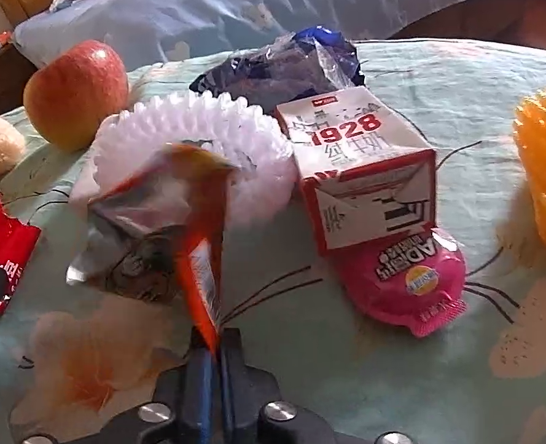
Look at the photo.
- Tell me how far into the scene the orange snack wrapper at (x=202, y=249) sits, measured from the camera.
- 105 millimetres
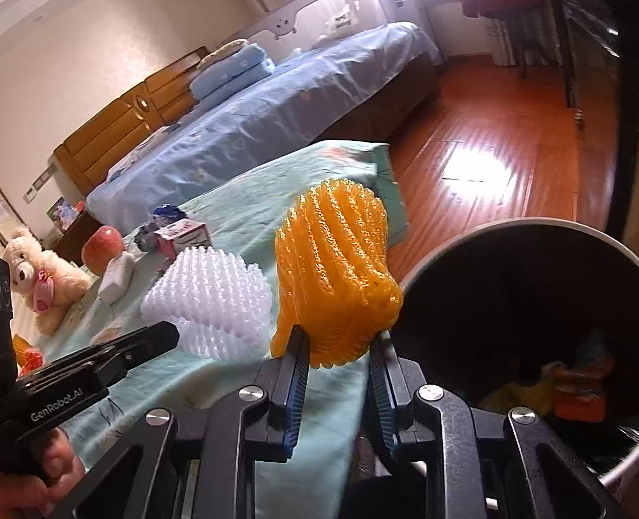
- Tell me how far into the scene the point at (x=474, y=215) sits, measured from the camera.
- 883 millimetres
